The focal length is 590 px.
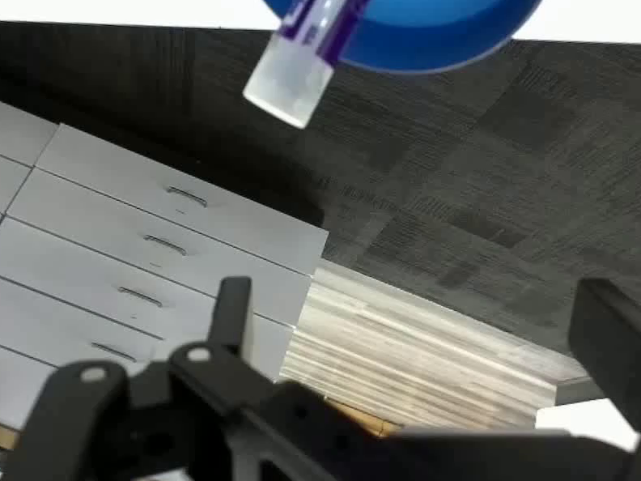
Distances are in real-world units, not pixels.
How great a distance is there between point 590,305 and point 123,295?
151.4cm

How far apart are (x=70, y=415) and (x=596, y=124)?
4.116 feet

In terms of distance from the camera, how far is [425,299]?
2.21m

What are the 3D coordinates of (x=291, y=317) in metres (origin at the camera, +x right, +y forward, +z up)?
(-0.080, 1.635, -0.213)

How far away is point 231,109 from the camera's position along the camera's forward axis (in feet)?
4.92

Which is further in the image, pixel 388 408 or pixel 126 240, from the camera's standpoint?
pixel 388 408

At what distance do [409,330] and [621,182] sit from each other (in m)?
1.35

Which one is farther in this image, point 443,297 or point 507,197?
point 443,297

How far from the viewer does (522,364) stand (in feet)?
8.17

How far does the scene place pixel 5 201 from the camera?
1.56 m

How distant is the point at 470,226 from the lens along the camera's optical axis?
5.448 feet

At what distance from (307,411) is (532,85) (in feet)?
3.82

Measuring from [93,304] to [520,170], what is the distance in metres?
1.10

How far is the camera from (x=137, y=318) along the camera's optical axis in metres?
1.53

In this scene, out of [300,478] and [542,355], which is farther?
[542,355]

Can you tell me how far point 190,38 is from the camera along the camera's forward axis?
1.31 metres

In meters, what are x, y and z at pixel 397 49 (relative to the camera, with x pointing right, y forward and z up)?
(0.022, 0.169, 0.054)

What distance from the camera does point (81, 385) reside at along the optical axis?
102mm

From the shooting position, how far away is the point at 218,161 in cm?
175.9

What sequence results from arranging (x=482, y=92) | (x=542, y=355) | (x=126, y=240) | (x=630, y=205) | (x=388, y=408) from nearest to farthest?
1. (x=482, y=92)
2. (x=630, y=205)
3. (x=126, y=240)
4. (x=542, y=355)
5. (x=388, y=408)

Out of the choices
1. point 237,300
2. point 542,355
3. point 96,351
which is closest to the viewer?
point 237,300

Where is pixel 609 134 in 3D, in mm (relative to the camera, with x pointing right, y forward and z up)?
(569, 1191, 211)

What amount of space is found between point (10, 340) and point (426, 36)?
152.5 cm
